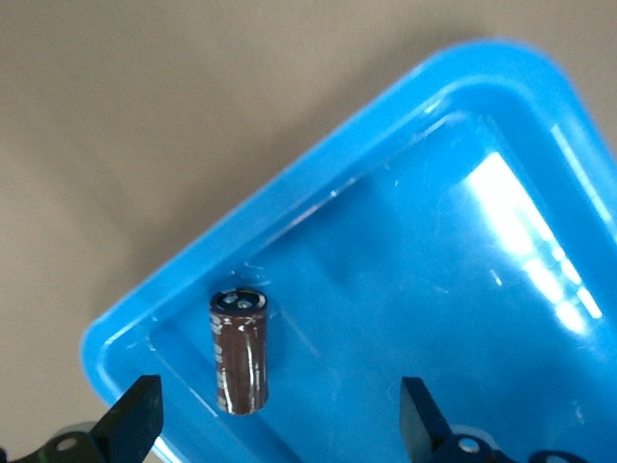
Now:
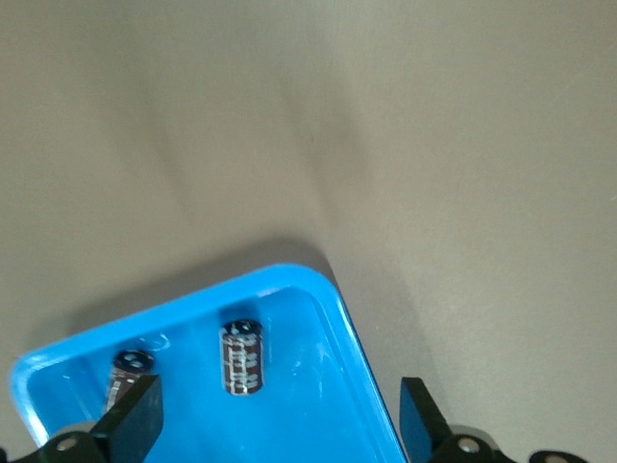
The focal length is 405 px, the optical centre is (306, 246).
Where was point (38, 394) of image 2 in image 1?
[124, 378]
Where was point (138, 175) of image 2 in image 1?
[165, 11]
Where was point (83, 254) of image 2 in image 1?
[125, 169]
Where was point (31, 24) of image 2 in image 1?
out of view
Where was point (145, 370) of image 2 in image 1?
[258, 311]
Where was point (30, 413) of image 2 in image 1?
hidden
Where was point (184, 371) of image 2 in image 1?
[310, 302]
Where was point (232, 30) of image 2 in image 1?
out of view
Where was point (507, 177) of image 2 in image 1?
out of view
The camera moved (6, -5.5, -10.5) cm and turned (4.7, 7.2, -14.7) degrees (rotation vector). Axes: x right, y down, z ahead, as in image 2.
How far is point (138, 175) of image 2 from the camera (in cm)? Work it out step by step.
In image 1: (165, 11)
Lens distortion: small
Corrected for the turn = (165, 11) rotated by (-4.7, -7.2, 14.7) degrees = (175, 11)
Parallax in y = 11 - 175 = -164 px
Pixels from centre = 11 - 246 = -235 px
Depth = (focal length * move down - pixels from centre * move ahead) / parallax = (405 * (-5.5) - (-235) * (-10.5)) / (-164) = (-2227.5 - 2467.5) / (-164) = -4695 / (-164) = 28.6 cm
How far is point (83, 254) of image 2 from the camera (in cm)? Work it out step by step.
In image 1: (125, 169)
Lens distortion: small
Corrected for the turn = (125, 169) rotated by (-4.7, -7.2, 14.7) degrees = (88, 147)
Parallax in y = 147 - 254 = -107 px
Pixels from centre = 147 - 246 = -99 px
Depth = (focal length * move down - pixels from centre * move ahead) / parallax = (405 * (-5.5) - (-99) * (-10.5)) / (-107) = (-2227.5 - 1039.5) / (-107) = -3267 / (-107) = 30.5 cm
